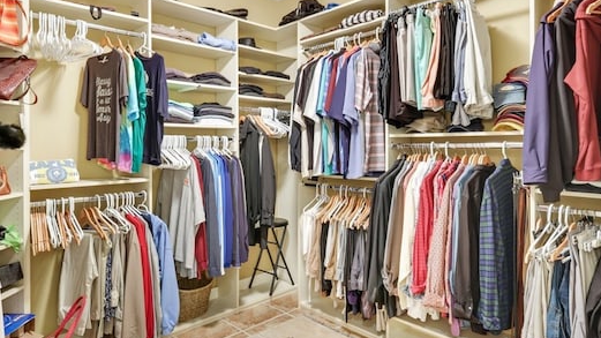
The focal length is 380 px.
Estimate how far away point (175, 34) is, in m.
2.930
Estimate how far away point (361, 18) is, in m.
2.844
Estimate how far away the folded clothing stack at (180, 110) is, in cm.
294.5
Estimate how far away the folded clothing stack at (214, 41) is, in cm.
314.5
